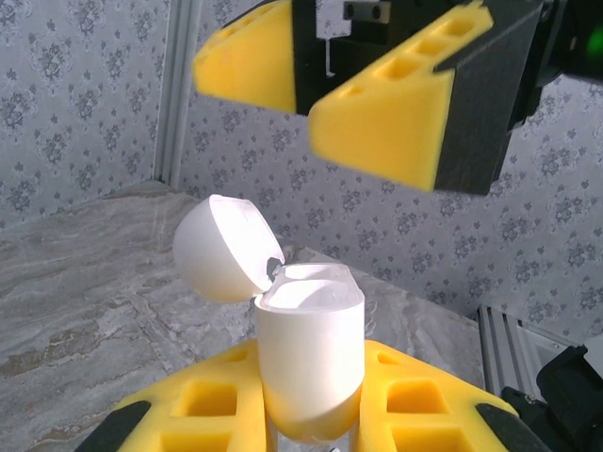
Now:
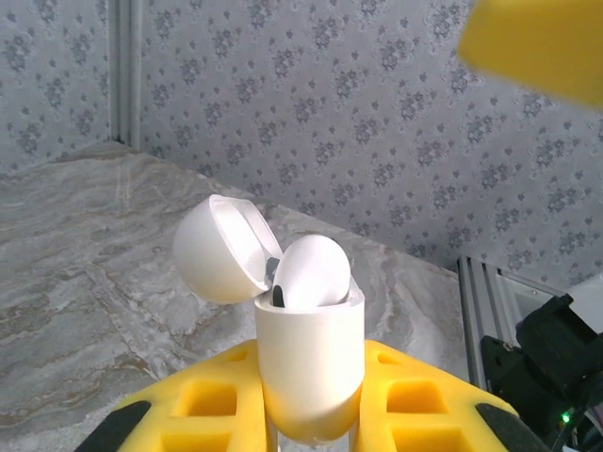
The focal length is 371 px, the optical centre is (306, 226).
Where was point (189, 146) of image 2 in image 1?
[224, 188]
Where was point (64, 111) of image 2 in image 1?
[117, 153]
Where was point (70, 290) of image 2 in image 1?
[117, 318]
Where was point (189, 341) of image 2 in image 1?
hidden
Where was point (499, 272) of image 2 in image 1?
[520, 324]
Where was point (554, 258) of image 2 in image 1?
[575, 312]
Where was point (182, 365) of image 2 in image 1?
hidden
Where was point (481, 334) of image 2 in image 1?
[502, 385]
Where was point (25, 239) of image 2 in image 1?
[79, 268]
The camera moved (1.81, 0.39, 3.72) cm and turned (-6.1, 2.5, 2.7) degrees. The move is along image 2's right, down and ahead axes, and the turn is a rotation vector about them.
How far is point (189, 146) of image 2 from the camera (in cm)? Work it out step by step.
In image 1: (224, 188)
Lens distortion: small
Corrected for the turn = (224, 188) rotated by (6.1, -2.5, -2.7) degrees = (203, 151)
Disparity in x = 203 − 189 = 14 px
Pixels from centre = 203 − 306 = -103 px
Depth = (focal length × move right − pixels from centre × move ahead) ÷ disparity = (371 × 1.81 − (-103) × 3.72) ÷ 14 = (671.51 − (-383.16)) ÷ 14 = 1054.67 ÷ 14 = 75.3 cm
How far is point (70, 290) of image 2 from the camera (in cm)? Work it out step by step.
In image 1: (117, 318)
Lens distortion: small
Corrected for the turn = (117, 318) rotated by (6.1, -2.5, -2.7) degrees = (104, 288)
Disparity in x = 104 − 70 = 34 px
Pixels from centre = 104 − 306 = -202 px
Depth = (focal length × move right − pixels from centre × move ahead) ÷ disparity = (371 × 1.81 − (-202) × 3.72) ÷ 34 = (671.51 − (-751.44)) ÷ 34 = 1422.95 ÷ 34 = 41.9 cm
